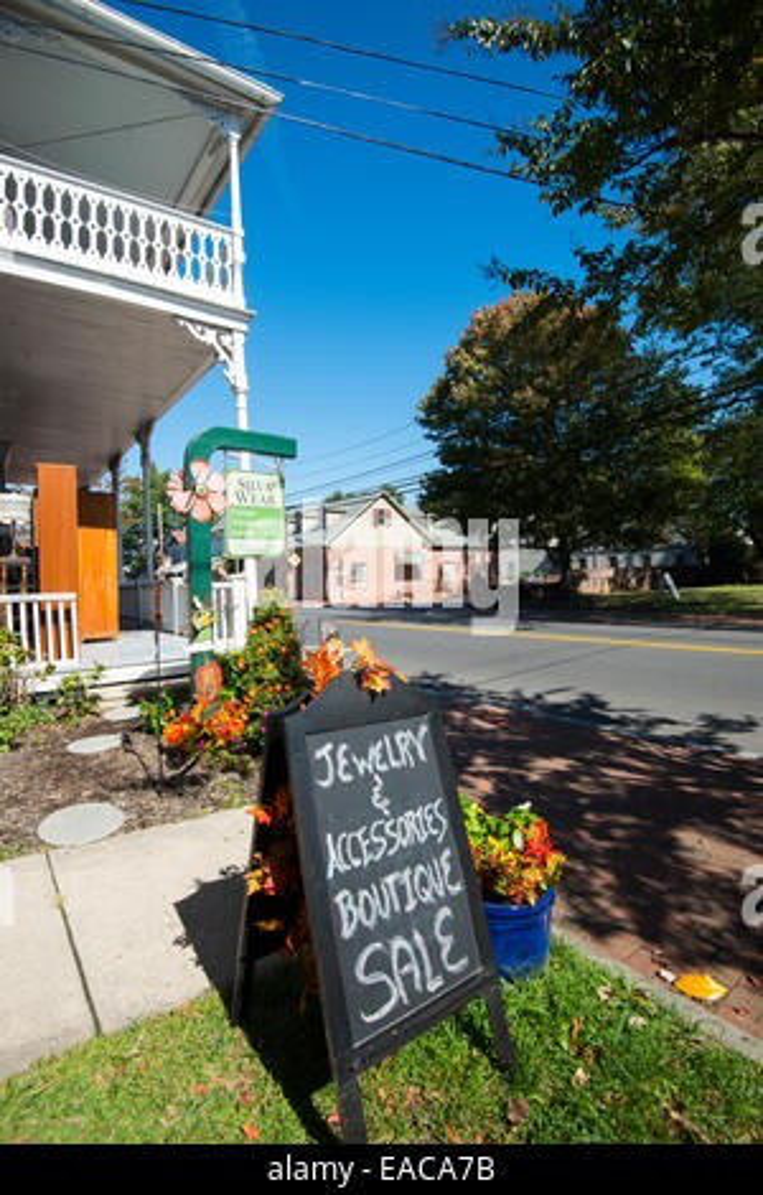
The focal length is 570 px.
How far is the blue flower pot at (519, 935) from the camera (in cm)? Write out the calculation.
Endpoints: (552, 888), (504, 979)
Physical size ≈ 41.7 cm
Size in pixels = √((552 - 504)² + (979 - 888)²) = 103 px
Depth = focal length · physical size / size in pixels = 570 · 41.7 / 103 = 230.8 cm
